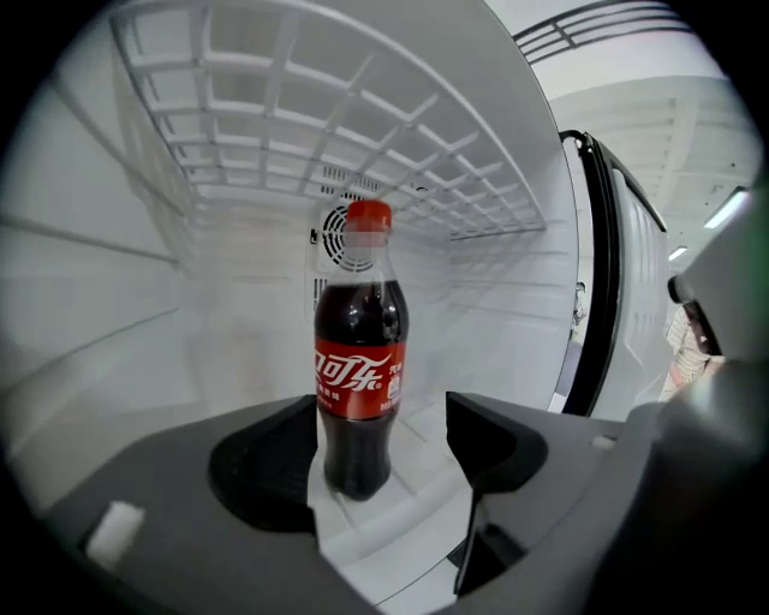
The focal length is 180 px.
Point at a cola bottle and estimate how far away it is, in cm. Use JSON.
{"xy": [362, 315], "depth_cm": 8.5}
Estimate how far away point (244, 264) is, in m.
0.151
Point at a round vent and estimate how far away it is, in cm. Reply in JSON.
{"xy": [334, 222], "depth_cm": 19.0}
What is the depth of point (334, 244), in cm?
19.4
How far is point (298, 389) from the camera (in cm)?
19.4
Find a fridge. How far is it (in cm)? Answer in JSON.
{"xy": [233, 186], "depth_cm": 13.2}
